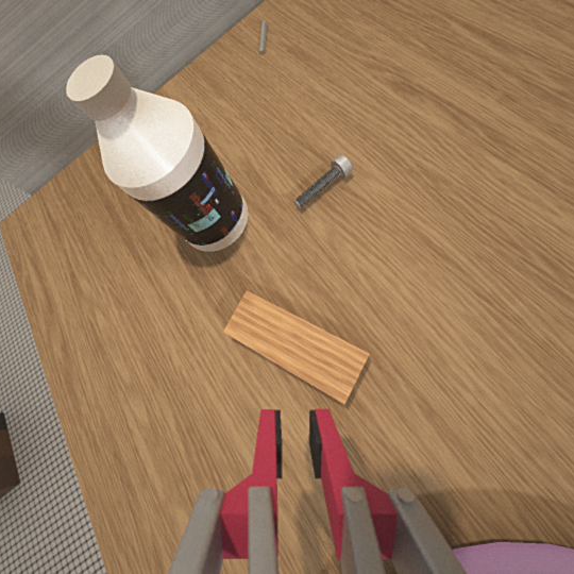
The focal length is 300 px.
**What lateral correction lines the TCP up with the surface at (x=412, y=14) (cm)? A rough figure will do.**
13 centimeters to the right

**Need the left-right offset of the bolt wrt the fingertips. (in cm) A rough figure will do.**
5 centimeters to the right

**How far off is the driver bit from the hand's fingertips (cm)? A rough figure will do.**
40 centimeters

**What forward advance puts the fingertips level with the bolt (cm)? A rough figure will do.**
16 centimeters

